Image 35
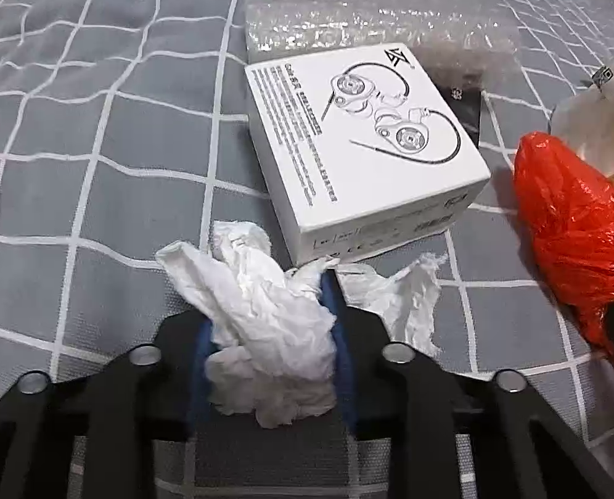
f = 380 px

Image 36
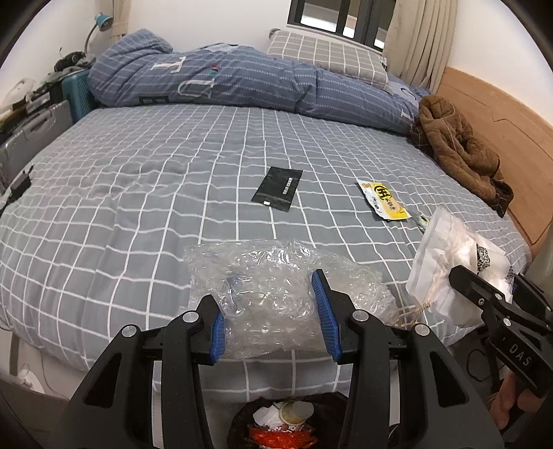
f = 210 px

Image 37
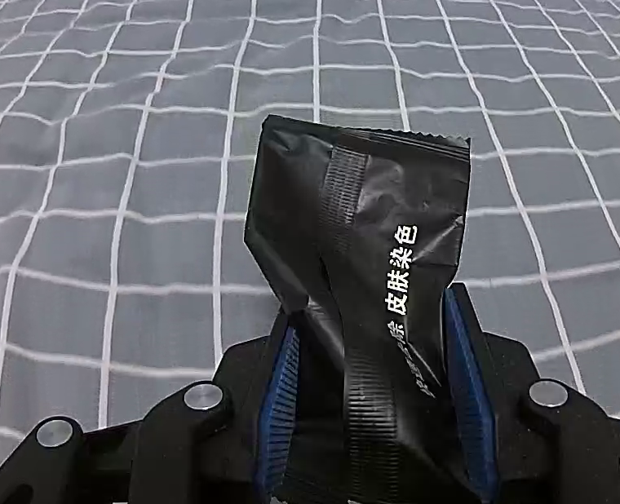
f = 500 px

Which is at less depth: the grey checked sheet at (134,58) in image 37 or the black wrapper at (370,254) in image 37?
the black wrapper

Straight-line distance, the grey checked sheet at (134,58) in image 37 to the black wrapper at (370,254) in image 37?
258 mm

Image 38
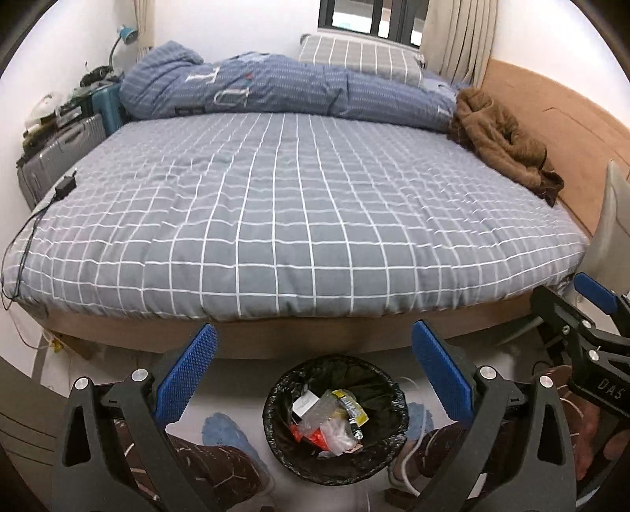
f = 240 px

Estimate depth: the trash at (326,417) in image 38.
499 mm

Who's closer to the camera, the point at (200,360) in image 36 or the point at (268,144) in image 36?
the point at (200,360) in image 36

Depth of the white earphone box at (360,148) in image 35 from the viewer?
116 mm

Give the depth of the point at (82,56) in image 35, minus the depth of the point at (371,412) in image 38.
-334 mm

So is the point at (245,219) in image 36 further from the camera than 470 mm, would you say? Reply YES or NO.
NO

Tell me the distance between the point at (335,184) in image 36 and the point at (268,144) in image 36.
203 mm

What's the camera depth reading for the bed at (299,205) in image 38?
386 mm

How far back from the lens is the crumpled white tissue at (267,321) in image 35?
96 mm

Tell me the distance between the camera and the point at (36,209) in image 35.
118 mm

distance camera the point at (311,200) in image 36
348 mm

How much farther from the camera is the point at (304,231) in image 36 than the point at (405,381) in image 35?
221 mm

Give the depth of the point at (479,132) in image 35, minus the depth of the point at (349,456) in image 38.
-236 mm

